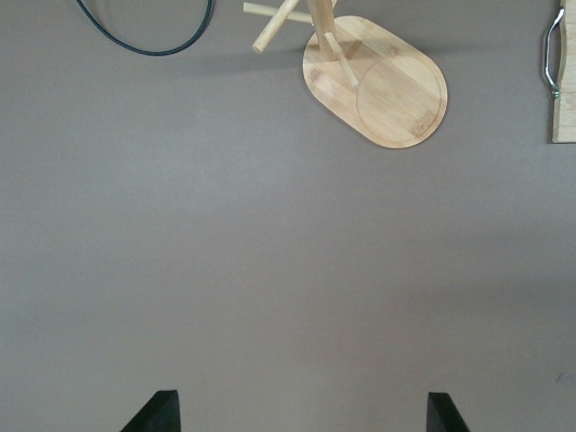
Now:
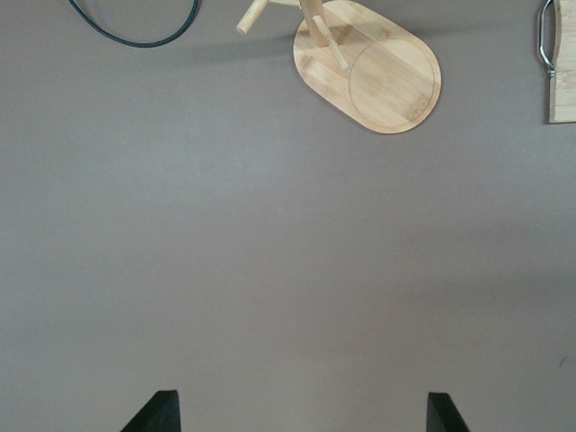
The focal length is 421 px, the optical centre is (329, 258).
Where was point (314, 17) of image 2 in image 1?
[326, 34]
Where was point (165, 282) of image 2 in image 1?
[167, 288]
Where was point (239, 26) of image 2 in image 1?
[255, 44]
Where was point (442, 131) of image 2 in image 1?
[447, 147]
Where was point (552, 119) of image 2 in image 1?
[555, 139]
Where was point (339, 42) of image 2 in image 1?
[348, 57]
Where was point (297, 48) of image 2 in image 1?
[306, 61]
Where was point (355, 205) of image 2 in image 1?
[359, 217]
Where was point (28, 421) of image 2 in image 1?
[25, 424]
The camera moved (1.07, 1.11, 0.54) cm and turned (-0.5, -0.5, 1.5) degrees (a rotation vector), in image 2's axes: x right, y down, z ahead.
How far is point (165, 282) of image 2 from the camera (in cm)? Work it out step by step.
Match in image 1: (167, 288)
Lens distortion: small
Corrected for the turn = (167, 288) rotated by (0.5, 0.5, -1.5) degrees = (172, 288)
Disparity in x = 172 − 165 = 7 px, too small to triangulate
Depth by eye ≈ 66.8 cm
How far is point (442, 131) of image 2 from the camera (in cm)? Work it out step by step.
Match in image 1: (447, 147)
Lens distortion: small
Corrected for the turn = (447, 147) rotated by (0.5, 0.5, -1.5) degrees = (448, 140)
Disparity in y = 140 − 131 = 9 px, too small to triangulate
Depth by eye ≈ 60.2 cm
